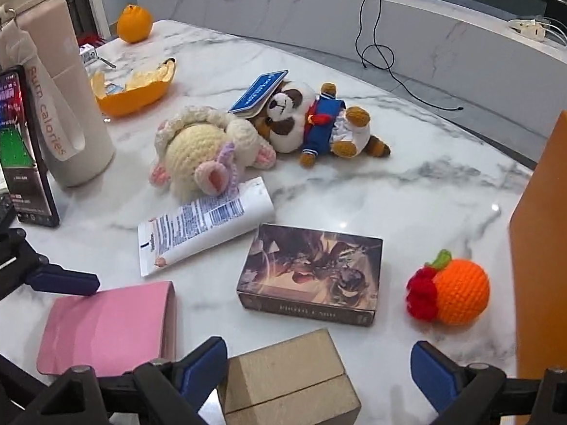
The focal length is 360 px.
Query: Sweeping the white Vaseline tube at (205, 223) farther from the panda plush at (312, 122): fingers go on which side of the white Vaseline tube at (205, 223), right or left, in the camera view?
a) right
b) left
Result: a) right
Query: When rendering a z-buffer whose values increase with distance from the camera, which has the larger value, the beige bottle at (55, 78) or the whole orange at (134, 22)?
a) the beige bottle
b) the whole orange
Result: b) the whole orange
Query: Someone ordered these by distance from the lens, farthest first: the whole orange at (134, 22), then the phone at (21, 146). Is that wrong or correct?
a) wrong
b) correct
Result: b) correct
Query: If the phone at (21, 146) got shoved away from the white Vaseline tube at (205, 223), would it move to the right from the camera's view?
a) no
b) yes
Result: a) no
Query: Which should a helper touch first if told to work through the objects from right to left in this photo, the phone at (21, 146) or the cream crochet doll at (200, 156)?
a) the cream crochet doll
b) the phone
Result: a) the cream crochet doll
